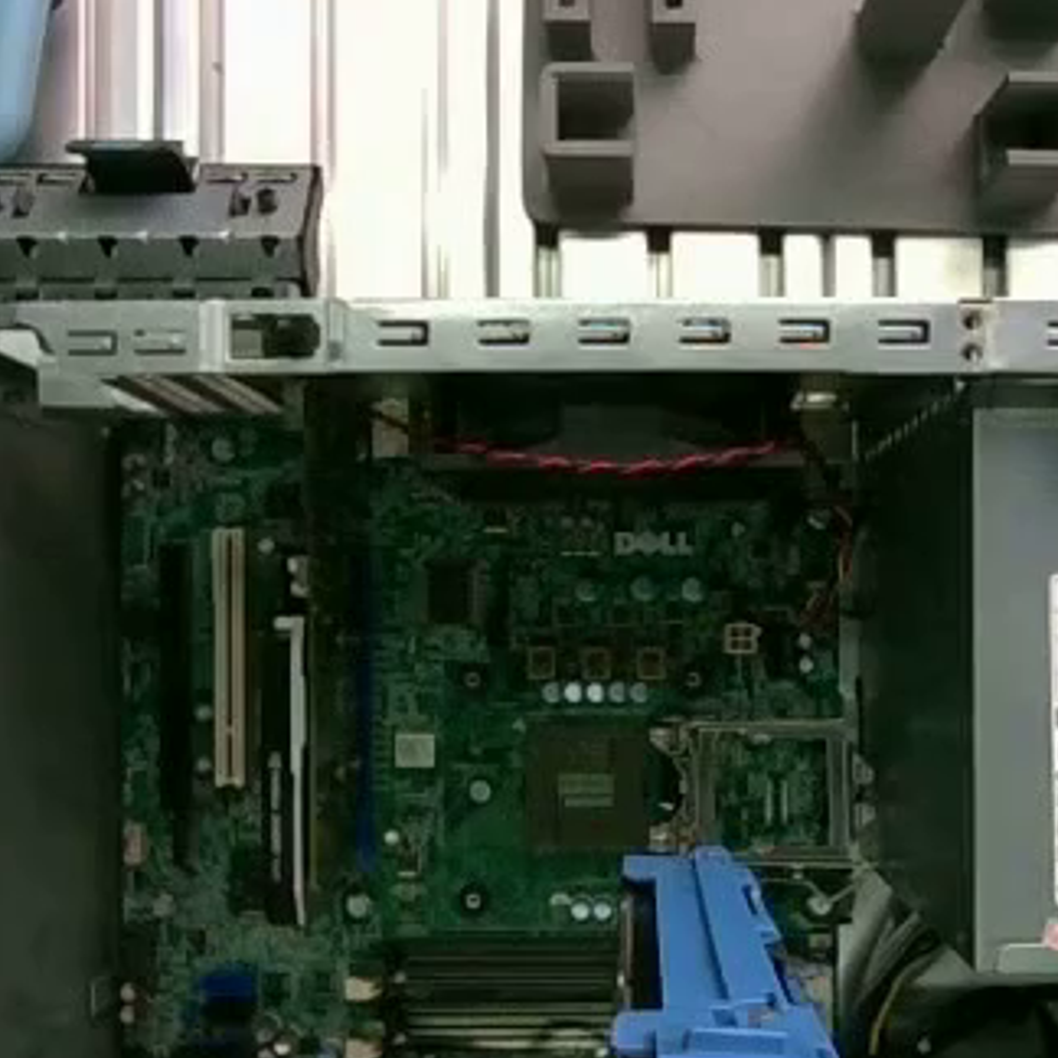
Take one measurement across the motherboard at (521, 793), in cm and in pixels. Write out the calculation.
Actual size: about 24.4 cm
Edge pixels: (124, 796), (852, 791)
Apparent size = sqrt((852 - 124)^2 + (796 - 791)^2) = 728 px
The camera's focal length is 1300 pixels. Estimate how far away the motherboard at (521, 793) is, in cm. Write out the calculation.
Distance = focal length * actual size / apparent size = 1300 * 24.4 / 728 = 43.6 cm
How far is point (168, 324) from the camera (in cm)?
28.1
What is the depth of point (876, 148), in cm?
44.9
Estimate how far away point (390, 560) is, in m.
0.439
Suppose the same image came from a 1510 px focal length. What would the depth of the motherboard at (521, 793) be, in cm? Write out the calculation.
Distance = focal length * actual size / apparent size = 1510 * 24.4 / 728 = 50.6 cm
